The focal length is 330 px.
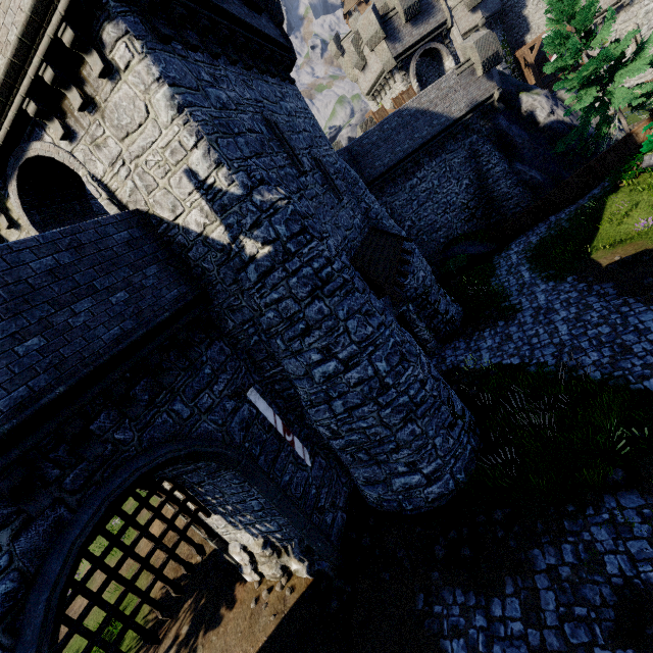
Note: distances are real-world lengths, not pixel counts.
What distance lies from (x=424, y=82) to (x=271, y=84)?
22.7m

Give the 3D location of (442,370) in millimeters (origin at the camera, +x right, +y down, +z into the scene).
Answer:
(4993, 1914, 14078)

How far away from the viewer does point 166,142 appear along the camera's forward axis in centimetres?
730

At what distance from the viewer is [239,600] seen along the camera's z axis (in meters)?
11.0

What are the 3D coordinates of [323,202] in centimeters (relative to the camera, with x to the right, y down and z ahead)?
(-9, -427, 1124)

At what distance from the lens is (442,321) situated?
16.0 meters

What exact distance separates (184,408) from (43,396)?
2.82m

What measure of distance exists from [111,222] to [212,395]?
4733 mm

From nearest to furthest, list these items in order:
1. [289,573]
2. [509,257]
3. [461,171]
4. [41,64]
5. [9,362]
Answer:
[9,362] < [41,64] < [289,573] < [509,257] < [461,171]

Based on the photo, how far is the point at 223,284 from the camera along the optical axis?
8836 mm

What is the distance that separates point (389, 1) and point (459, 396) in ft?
90.3

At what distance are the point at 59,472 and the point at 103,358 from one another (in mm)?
1994

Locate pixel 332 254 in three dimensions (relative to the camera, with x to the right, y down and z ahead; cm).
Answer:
(14, -185, 839)

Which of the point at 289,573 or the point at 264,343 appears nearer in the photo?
the point at 264,343

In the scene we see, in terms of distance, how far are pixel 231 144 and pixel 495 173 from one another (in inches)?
815

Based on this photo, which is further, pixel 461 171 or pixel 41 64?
pixel 461 171

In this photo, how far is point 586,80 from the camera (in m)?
17.4

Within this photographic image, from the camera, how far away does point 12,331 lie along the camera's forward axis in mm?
5312

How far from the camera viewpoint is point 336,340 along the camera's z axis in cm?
830

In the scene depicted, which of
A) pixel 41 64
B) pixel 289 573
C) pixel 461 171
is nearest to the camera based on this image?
pixel 41 64

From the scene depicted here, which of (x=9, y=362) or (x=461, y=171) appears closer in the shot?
(x=9, y=362)

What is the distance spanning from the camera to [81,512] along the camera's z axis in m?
5.39

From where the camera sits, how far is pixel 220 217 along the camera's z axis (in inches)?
310
